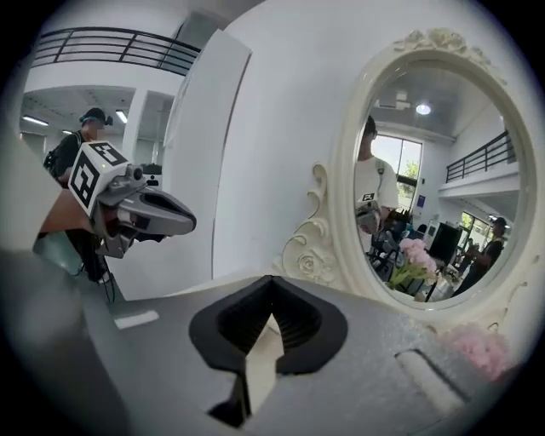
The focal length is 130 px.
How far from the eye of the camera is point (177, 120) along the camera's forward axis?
0.42m

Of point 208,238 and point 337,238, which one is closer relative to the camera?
point 337,238

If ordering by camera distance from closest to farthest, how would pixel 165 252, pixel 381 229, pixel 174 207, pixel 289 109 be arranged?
pixel 174 207 < pixel 381 229 < pixel 289 109 < pixel 165 252

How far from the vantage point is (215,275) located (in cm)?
81.0

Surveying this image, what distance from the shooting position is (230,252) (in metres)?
0.63

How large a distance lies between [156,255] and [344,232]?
82.4 centimetres

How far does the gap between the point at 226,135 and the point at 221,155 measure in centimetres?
10.9

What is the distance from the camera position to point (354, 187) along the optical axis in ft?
0.75

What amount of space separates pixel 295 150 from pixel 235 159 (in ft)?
1.07

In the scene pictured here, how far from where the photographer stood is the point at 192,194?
591mm

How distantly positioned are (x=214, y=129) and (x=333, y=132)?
0.57 metres

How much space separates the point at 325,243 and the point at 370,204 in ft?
0.42

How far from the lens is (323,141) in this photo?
0.29m

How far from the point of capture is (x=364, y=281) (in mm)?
207

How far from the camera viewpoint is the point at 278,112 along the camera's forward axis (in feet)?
1.22

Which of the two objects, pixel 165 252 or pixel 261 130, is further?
pixel 165 252

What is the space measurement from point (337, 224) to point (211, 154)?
0.65 metres

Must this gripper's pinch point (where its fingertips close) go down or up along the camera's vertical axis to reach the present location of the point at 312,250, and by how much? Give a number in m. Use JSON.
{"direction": "down", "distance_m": 0.034}

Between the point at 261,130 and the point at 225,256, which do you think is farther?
the point at 225,256

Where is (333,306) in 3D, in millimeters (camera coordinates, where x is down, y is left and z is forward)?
(46, -31, 53)

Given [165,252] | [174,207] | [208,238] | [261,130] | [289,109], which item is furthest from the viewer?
[208,238]

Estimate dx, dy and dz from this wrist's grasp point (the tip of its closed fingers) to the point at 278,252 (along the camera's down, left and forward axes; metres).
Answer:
(0.071, -0.029, 0.306)

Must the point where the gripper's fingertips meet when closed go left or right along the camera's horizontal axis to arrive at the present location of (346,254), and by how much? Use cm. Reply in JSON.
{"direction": "right", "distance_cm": 15.6}

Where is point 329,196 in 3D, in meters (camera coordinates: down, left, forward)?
(-0.038, -0.118, 0.253)

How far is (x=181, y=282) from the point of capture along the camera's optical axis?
0.67 metres

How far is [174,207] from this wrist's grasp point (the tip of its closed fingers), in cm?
16.3

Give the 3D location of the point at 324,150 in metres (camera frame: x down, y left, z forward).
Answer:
(-0.160, -0.129, 0.289)
